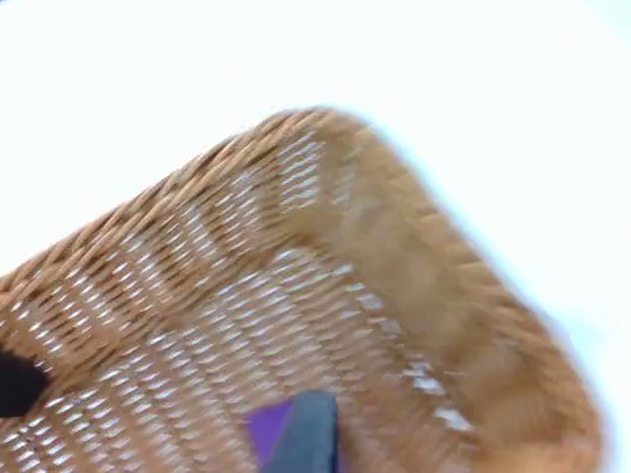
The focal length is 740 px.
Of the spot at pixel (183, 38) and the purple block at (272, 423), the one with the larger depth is the spot at pixel (183, 38).
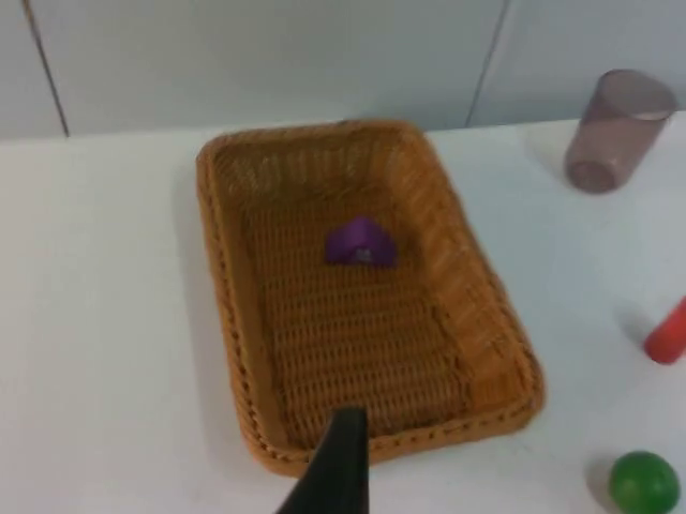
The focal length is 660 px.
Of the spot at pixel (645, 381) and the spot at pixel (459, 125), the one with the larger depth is the spot at pixel (459, 125).
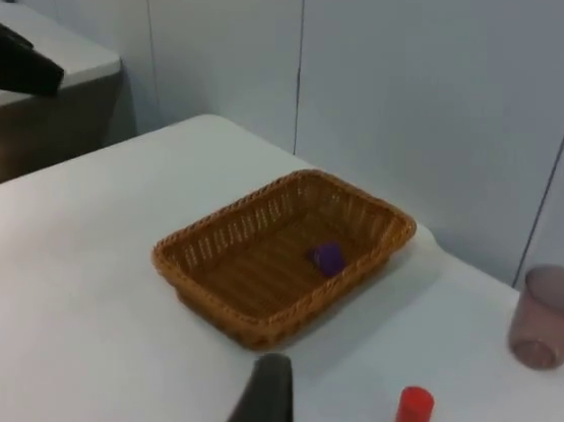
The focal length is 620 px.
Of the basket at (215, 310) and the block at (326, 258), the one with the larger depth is the block.
